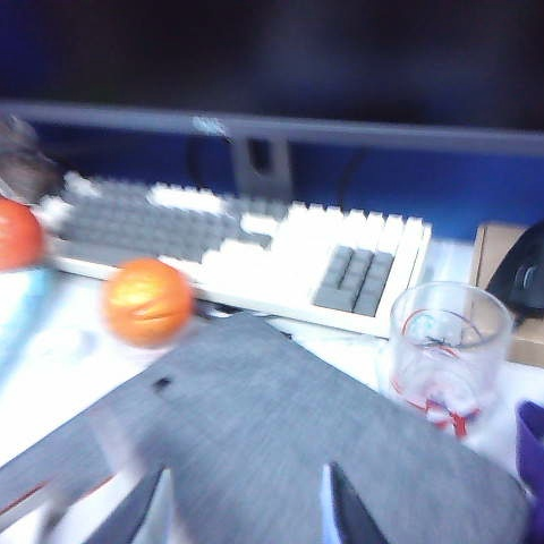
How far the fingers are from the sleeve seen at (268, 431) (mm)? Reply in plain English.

250 millimeters in a straight line.

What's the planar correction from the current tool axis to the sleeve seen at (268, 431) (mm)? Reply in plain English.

Move the gripper 13 millimeters left and 183 millimeters down.

